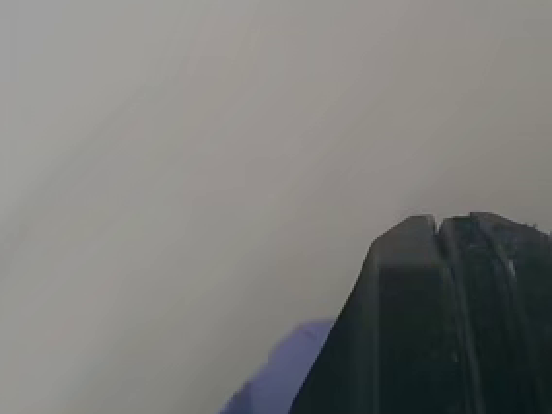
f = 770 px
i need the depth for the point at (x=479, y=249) The depth is 7.2 centimetres.
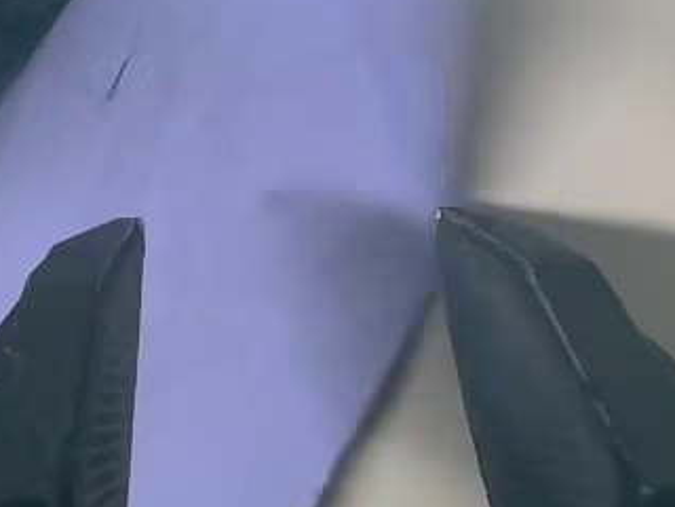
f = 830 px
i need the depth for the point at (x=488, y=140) The depth is 10.9 centimetres.
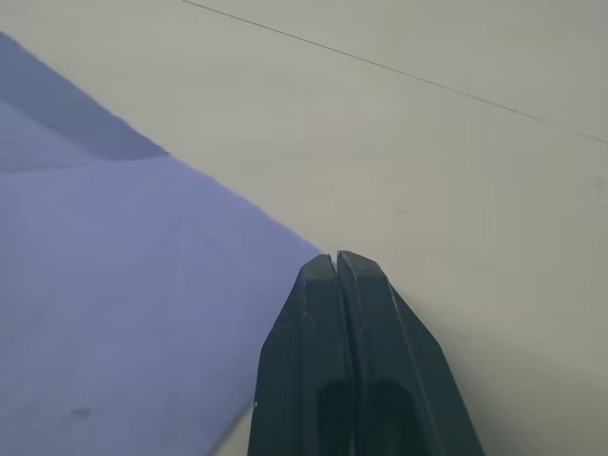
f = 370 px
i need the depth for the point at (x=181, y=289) The depth is 10.0 centimetres.
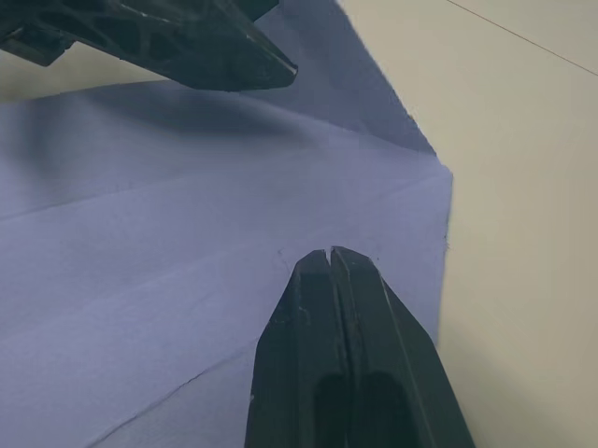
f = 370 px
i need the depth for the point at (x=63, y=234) The depth is 10.1 centimetres.
